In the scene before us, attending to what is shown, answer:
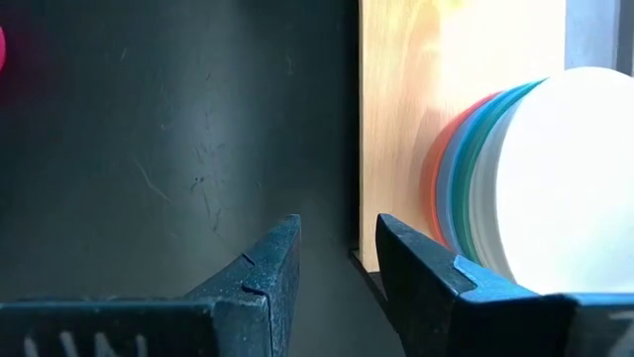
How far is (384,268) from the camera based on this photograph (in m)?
0.10

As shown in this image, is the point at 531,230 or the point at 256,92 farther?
the point at 256,92

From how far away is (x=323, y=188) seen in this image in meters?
0.33

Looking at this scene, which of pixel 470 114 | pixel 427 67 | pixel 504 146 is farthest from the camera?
pixel 427 67

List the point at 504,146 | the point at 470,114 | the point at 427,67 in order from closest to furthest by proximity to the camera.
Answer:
1. the point at 504,146
2. the point at 470,114
3. the point at 427,67

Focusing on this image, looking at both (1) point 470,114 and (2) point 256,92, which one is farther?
(2) point 256,92

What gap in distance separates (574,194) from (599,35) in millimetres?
295

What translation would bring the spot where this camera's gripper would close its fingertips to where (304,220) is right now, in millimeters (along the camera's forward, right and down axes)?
(223, -22, 24)

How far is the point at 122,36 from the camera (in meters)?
0.30

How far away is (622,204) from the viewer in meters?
0.19

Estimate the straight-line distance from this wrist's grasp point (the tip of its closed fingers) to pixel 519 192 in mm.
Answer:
114

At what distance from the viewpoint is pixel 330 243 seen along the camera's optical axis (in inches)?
13.28

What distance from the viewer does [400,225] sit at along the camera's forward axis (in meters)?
0.10

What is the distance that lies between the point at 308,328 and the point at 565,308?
13.21 inches

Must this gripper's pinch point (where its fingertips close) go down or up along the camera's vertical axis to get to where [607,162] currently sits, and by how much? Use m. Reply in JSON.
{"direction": "up", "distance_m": 0.029}

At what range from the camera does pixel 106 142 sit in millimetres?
306

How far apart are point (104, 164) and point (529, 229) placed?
0.35 m

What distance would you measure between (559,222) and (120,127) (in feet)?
1.17

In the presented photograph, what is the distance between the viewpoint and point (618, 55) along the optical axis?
358mm

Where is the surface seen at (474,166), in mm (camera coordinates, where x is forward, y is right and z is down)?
(179, 88, -7)

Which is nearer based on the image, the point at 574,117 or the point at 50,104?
the point at 574,117

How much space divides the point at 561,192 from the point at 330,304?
0.24 meters

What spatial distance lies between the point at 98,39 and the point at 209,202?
18.5cm

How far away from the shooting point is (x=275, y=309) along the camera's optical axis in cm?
6.2

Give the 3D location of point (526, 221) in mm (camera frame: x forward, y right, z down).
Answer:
(168, 111, 22)

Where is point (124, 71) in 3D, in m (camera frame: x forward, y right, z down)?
(0.305, -0.183, -0.102)

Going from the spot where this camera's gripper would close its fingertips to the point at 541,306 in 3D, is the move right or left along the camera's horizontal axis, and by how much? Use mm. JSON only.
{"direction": "right", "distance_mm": 20}
